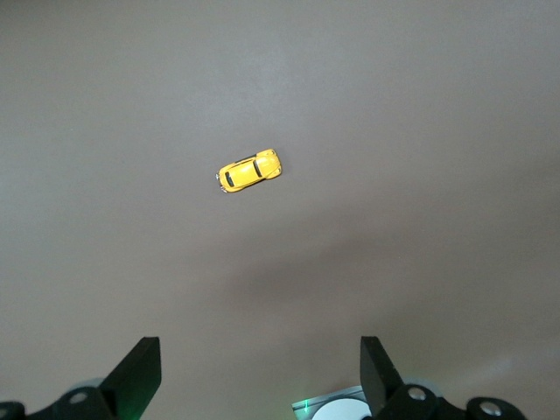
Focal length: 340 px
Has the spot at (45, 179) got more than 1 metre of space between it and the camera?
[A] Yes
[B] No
[B] No
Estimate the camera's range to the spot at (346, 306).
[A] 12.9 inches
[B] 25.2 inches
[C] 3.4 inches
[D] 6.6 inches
[B] 25.2 inches
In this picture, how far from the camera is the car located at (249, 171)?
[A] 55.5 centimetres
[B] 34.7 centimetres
[A] 55.5 centimetres
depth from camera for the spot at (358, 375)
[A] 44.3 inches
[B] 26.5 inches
[B] 26.5 inches
